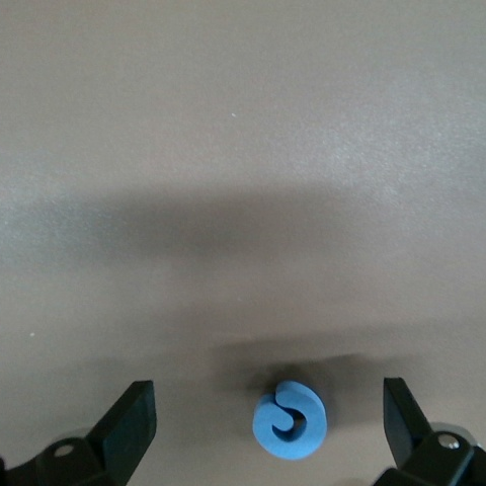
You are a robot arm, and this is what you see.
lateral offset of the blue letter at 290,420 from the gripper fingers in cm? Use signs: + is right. +0.9
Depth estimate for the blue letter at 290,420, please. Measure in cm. 16.9
